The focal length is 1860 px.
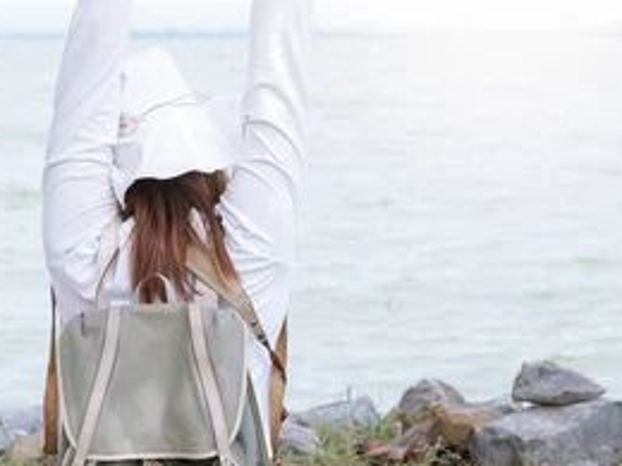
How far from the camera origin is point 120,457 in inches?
139

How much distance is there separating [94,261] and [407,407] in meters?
3.64

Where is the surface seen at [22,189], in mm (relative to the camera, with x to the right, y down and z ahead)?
(-3372, -503, 22217)

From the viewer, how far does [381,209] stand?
65.2 ft

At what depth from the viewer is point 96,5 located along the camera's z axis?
144 inches

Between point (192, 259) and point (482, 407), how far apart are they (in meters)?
3.34

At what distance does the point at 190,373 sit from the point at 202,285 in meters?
0.22

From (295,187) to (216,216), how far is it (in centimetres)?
18

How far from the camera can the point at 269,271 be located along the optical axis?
12.3 feet

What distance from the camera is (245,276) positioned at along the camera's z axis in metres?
3.74

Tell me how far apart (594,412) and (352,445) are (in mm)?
910

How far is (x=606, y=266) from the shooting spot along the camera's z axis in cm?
1590

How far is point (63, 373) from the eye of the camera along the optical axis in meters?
3.61

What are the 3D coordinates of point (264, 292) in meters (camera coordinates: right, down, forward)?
(-0.09, 0.12, 3.77)

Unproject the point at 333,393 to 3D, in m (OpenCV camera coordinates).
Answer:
(0.13, 0.92, 10.74)

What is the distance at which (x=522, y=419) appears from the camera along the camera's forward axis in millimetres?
6393

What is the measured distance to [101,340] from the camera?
3.58 metres
